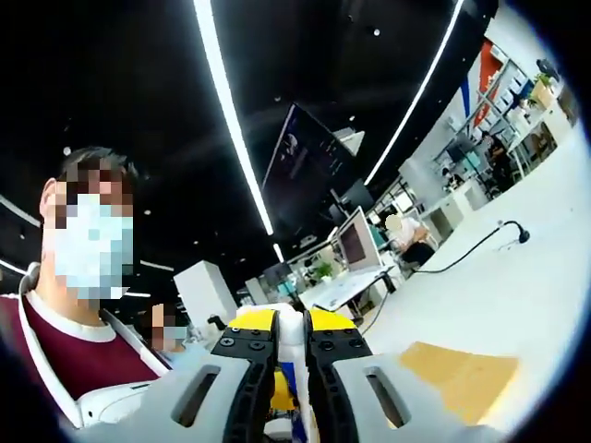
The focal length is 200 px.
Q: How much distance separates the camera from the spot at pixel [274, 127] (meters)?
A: 3.09
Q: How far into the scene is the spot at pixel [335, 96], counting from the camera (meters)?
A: 2.96
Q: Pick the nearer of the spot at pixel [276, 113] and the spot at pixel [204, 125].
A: spot at pixel [204, 125]
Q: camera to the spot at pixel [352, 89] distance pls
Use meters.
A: 2.91
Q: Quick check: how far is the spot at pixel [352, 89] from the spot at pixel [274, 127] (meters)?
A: 1.68
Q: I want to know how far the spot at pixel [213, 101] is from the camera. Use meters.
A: 2.08
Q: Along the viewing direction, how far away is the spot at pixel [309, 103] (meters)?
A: 2.94
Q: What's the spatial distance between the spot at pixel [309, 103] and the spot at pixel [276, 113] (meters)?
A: 0.63
